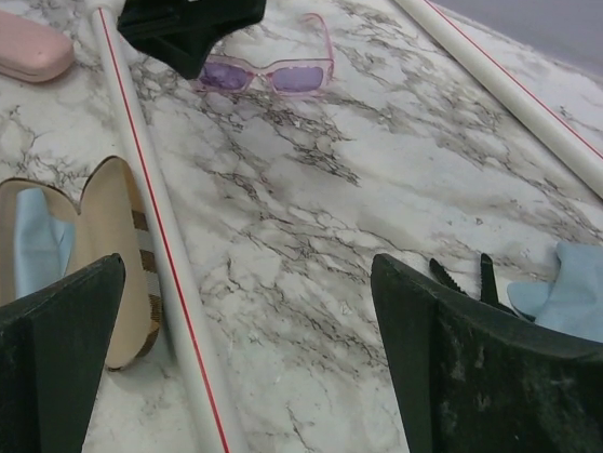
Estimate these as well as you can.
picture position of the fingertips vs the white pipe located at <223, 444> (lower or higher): higher
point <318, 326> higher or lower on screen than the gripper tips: lower
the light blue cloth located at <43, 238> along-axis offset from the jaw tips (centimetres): 9.8
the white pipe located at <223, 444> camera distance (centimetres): 22.3
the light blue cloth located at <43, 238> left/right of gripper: left
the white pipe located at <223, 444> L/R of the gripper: left
